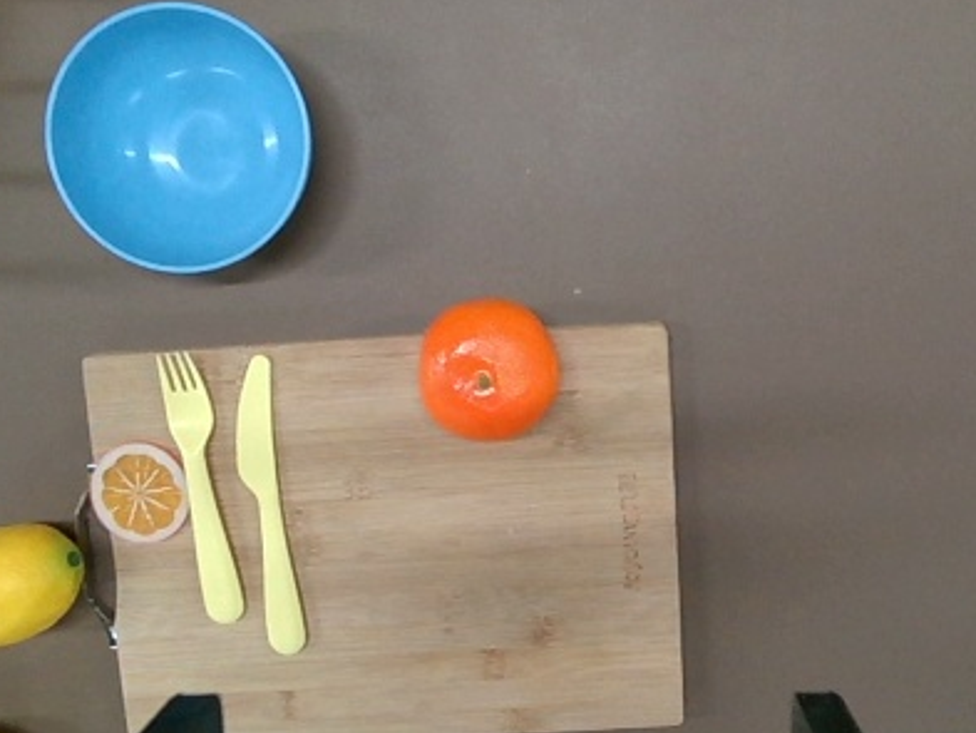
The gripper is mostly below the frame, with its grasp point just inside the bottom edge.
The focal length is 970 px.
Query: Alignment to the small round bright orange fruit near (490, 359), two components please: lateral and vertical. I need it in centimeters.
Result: Left by 3.1 centimetres; up by 3.0 centimetres.
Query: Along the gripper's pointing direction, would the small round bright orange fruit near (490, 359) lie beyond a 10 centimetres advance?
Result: Yes.
